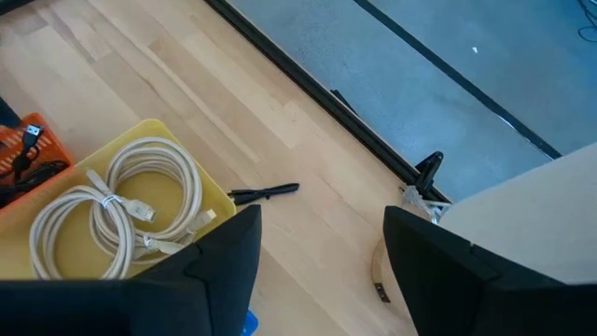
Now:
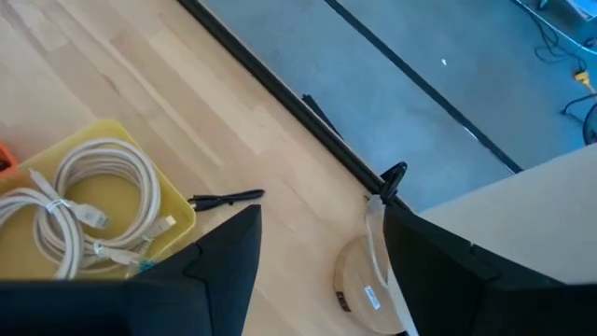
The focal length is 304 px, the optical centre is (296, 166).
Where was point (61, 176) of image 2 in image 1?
[112, 174]
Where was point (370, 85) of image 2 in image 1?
[398, 77]
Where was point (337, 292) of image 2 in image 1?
[375, 283]
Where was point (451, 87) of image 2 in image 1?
[483, 75]
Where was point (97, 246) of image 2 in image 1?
[146, 239]
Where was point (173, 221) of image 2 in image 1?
[213, 215]
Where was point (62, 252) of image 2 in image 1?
[116, 245]
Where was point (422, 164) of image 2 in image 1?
[457, 154]
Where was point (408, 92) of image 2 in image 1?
[437, 83]
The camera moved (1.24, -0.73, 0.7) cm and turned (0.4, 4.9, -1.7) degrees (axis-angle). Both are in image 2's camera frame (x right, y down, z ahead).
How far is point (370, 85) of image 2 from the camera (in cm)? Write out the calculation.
In image 1: (398, 77)
Lens distortion: small
With the camera's turn undone = (398, 77) rotated by (-0.4, -4.9, 1.7) degrees = (372, 84)
Parallax in x = 372 - 370 = 2 px, too small to triangulate
Depth ≈ 170.8 cm
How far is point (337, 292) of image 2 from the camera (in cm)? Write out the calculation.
In image 1: (375, 283)
Lens distortion: small
With the camera's turn undone = (375, 283) rotated by (-0.4, -4.9, 1.7) degrees = (345, 285)
Parallax in x = 345 - 337 = 8 px, too small to triangulate
Depth ≈ 44.3 cm
